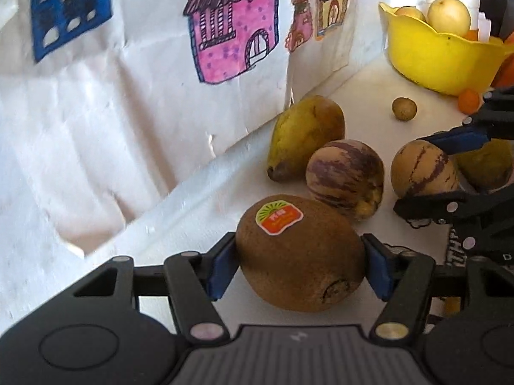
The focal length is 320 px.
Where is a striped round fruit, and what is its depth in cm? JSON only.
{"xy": [344, 172], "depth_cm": 17.7}
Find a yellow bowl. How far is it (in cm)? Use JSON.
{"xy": [446, 63], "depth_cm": 36.2}
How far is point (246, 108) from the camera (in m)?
0.196
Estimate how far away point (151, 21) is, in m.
0.116
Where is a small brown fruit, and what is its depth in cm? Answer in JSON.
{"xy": [300, 253], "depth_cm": 11.9}
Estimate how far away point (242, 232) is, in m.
0.134
